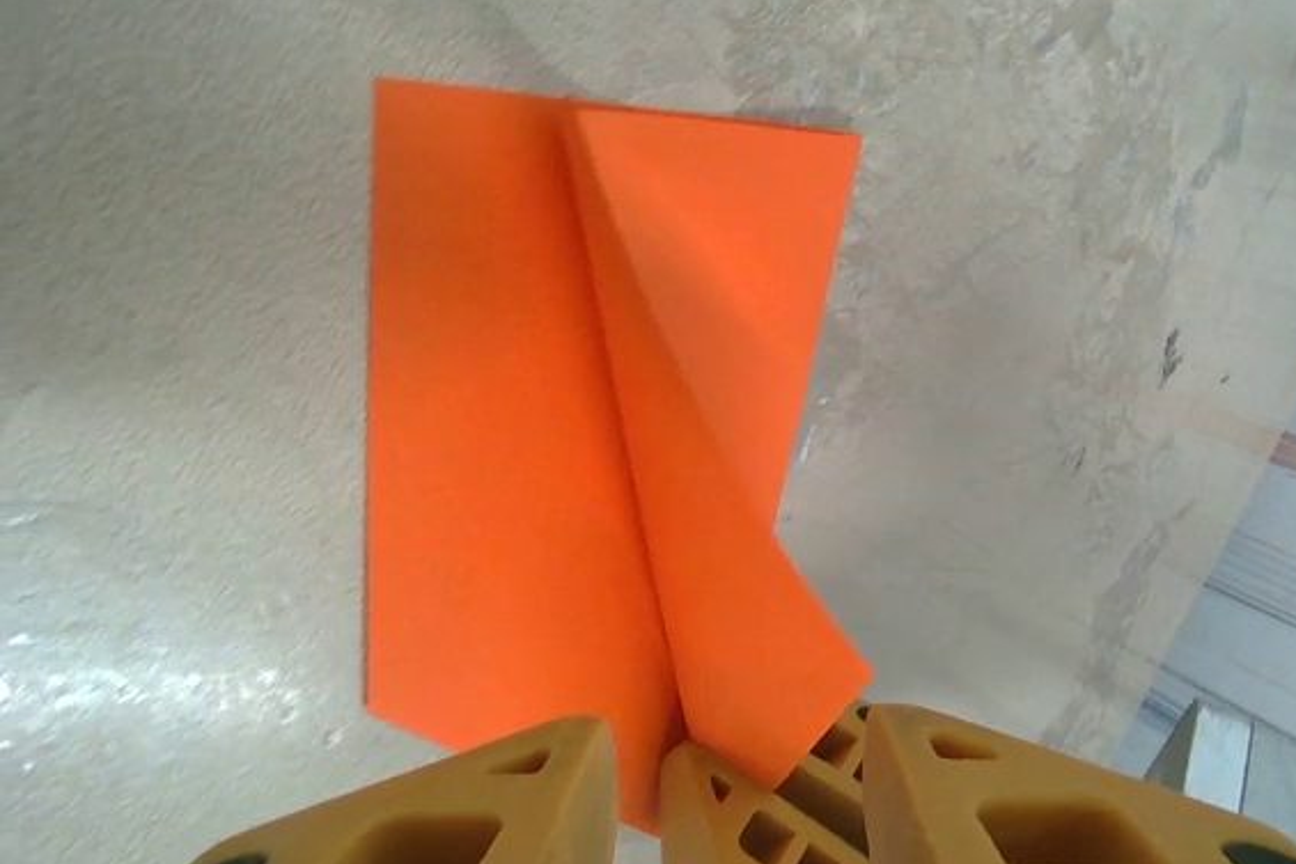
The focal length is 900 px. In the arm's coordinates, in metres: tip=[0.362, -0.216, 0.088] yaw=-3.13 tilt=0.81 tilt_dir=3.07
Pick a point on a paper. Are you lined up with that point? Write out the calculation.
Paper: pixel (505, 450)
Going straight down, the gripper lands at: (400, 492)
Error right in the image ≈ 0.018 m
Error up in the image ≈ 0.000 m
Image right, in the arm's axes = (cos(yaw), sin(yaw)) = (cos(-3.13), sin(-3.13)) = (-1.000, -0.012)
Image up, in the arm's axes = (-sin(yaw), cos(yaw)) = (0.012, -1.000)
Move = error right · image right + error up · image up = 0.018 · (-1.000, -0.012) + 0.000 · (0.012, -1.000) = (-0.018, 0.000) m
New position = tip + move = (0.362, -0.216) + (-0.018, 0.000) = (0.344, -0.216) m
Length of the move = √((-0.018)² + 0.000²) = 0.018 m
Lined up (within 0.02 m)? 0.018 < 0.02, so yes
